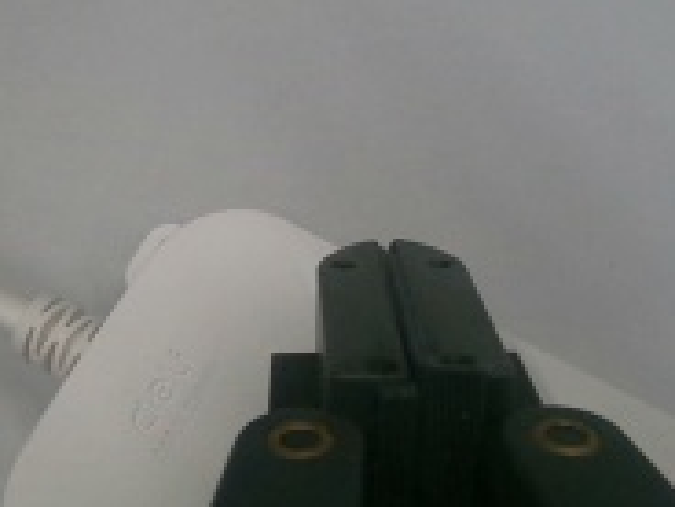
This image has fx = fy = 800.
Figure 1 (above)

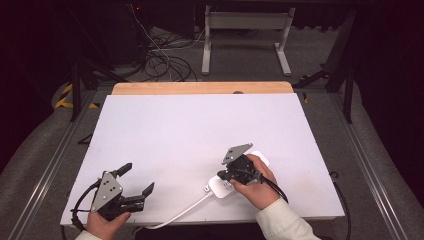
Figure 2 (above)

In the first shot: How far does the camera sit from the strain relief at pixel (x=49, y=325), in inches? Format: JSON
{"answer_in": 5.3}
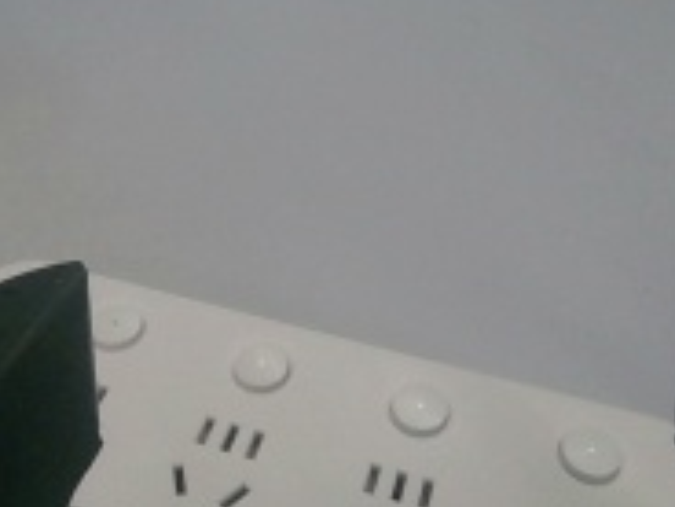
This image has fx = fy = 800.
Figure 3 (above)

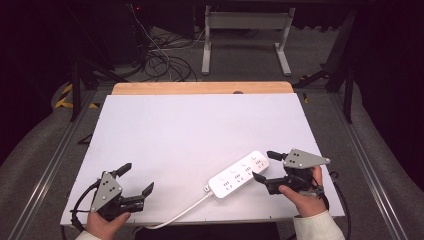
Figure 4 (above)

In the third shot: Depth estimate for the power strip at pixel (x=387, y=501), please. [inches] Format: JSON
{"answer_in": 7.2}
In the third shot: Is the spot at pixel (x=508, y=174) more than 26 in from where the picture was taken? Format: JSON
{"answer": false}
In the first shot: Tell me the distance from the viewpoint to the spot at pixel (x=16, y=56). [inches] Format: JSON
{"answer_in": 7.2}
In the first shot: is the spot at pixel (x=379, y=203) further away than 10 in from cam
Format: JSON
{"answer": false}
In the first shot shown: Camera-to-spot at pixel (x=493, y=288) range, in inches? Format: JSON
{"answer_in": 6.5}
